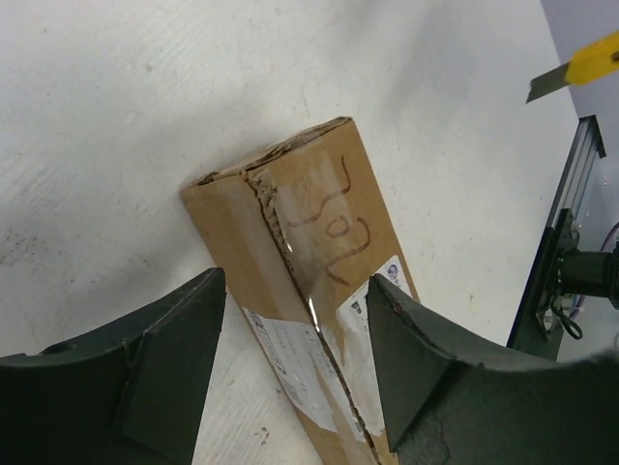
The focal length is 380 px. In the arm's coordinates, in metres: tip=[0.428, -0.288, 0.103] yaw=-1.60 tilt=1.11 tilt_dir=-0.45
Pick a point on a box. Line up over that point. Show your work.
Box: pixel (319, 213)
Going straight down, the gripper lands at: (260, 278)
Gap right in the image ≈ 0.019 m
Gap up in the image ≈ 0.029 m
Image right, in the arm's axes = (cos(yaw), sin(yaw)) = (cos(-1.60), sin(-1.60)) = (-0.029, -1.000)
Image up, in the arm's axes = (-sin(yaw), cos(yaw)) = (1.000, -0.029)
Move = gap right · image right + gap up · image up = 0.019 · (-0.029, -1.000) + 0.029 · (1.000, -0.029) = (0.028, -0.020) m
Goal = tip + move = (0.428, -0.288) + (0.028, -0.020) = (0.456, -0.308) m
Length of the move = √(0.028² + (-0.020)²) = 0.034 m
Already lined up (within 0.02 m)? 0.034 ≥ 0.02, so no
